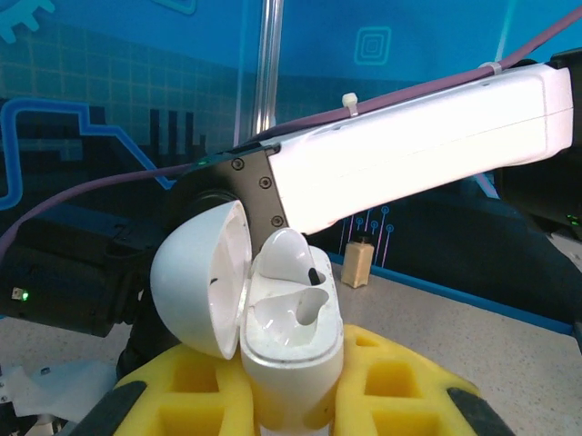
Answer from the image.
Measured from the camera, is the small tan bottle near (356, 262) farther than the surface at (366, 155)? (yes/no) yes
Need the closer of the surface at (483, 213) and the white charging case near (293, 341) to the camera. Answer in a sentence. Comparing the surface at (483, 213) with the white charging case near (293, 341), the nearer to the camera is the white charging case near (293, 341).
What depth would a depth sensor at the camera report for the surface at (497, 149)? Answer in a sentence. From the viewpoint of this photo, the surface at (497, 149) is 20.8 cm away.
The surface at (255, 318) is it farther from camera than the surface at (194, 126)? (yes/no) no
For this image, determine the depth of the surface at (496, 383). Answer in a sentence. The distance from the camera to the surface at (496, 383) is 45.4 cm.
I'd like the distance from the camera to the surface at (192, 328). Answer in a sentence. From the lens, the surface at (192, 328) is about 6.2 cm away.
